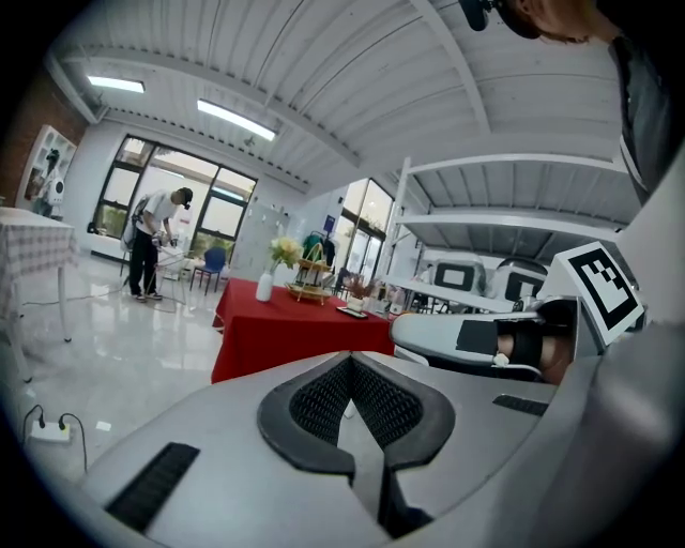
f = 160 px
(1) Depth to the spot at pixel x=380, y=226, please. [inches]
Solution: 249.1
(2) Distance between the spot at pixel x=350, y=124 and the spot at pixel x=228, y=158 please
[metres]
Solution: 2.862
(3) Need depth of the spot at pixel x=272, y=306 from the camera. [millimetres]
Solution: 602
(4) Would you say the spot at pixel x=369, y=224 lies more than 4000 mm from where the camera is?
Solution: yes
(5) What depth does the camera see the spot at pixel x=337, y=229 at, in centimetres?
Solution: 500.1
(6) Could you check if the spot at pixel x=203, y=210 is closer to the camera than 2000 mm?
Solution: no
